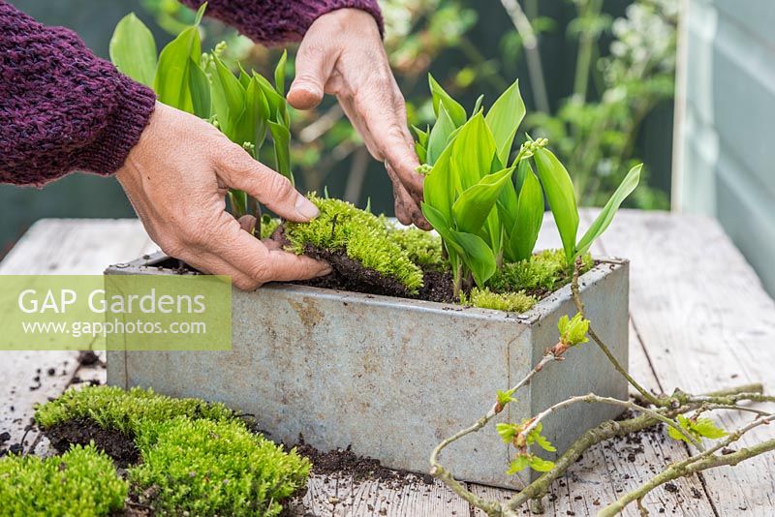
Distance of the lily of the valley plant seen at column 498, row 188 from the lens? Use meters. 1.194 meters
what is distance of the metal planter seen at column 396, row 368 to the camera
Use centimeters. 122.2 centimeters
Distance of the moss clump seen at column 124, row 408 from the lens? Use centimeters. 124.6 centimeters
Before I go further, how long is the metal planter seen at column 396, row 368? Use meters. 0.425 meters
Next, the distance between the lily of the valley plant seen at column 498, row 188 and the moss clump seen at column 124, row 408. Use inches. 14.1 inches
